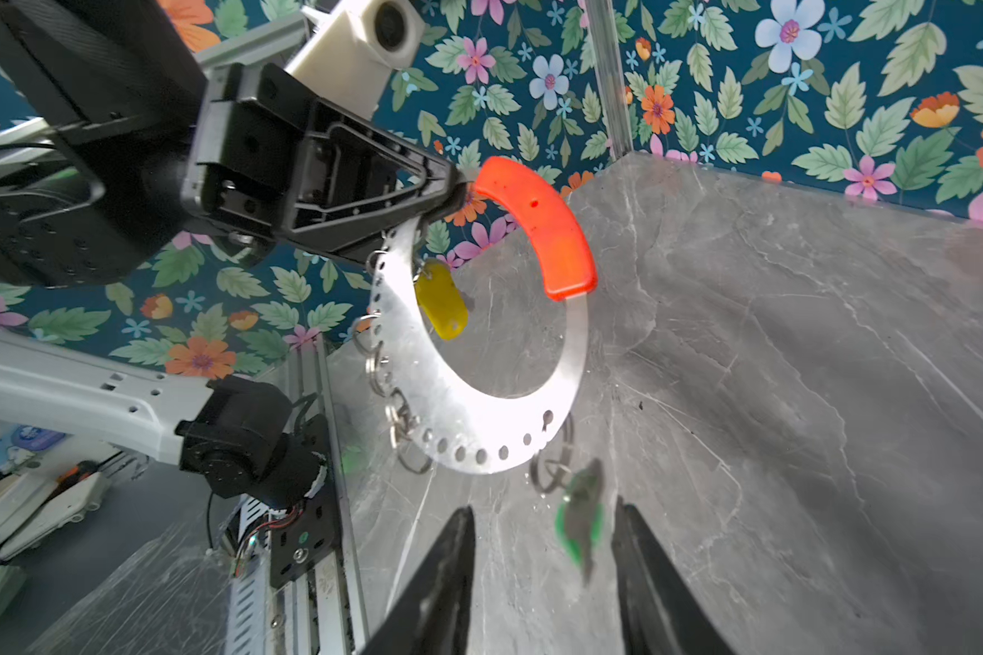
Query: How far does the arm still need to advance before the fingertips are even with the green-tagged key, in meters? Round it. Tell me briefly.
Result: About 0.15 m along the axis.
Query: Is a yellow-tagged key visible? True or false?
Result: true
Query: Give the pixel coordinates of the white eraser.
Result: I don't see any white eraser in this image.
